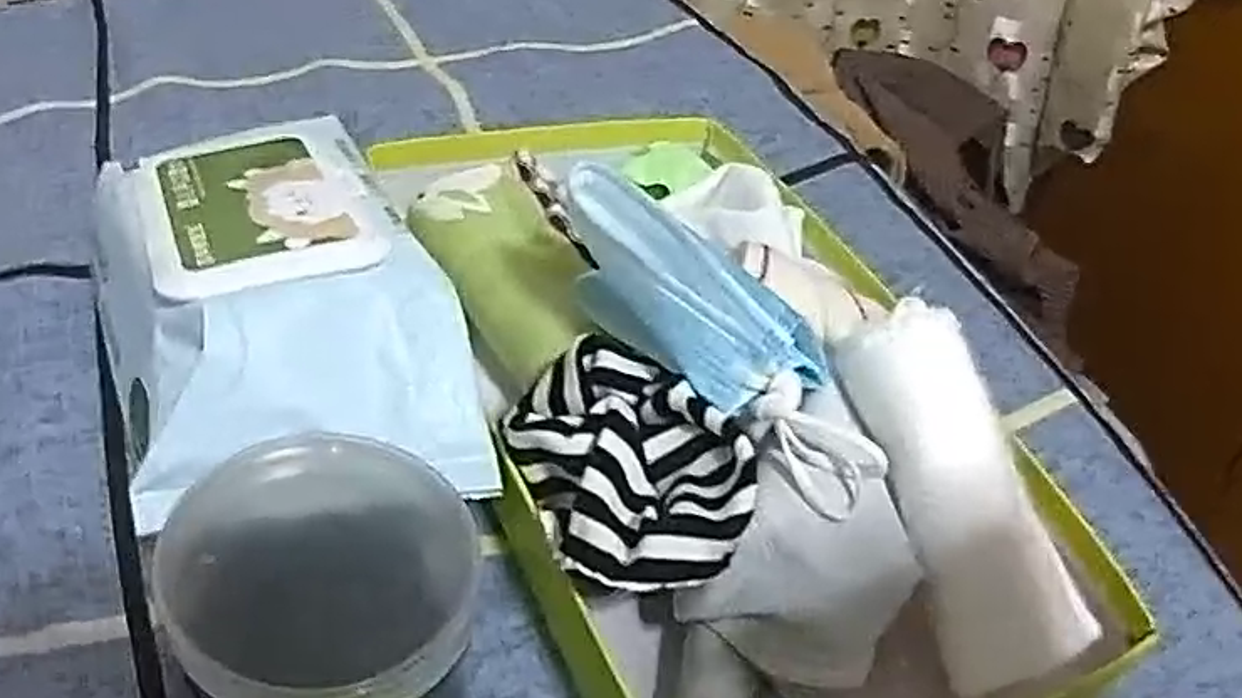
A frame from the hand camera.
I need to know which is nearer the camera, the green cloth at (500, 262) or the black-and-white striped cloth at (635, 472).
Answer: The black-and-white striped cloth
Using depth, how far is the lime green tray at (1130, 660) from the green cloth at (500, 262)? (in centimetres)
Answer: About 22.9 centimetres
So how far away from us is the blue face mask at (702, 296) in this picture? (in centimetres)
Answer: About 25.8 centimetres
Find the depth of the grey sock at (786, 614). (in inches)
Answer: About 9.4 inches
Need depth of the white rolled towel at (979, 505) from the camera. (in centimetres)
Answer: About 25.0 centimetres
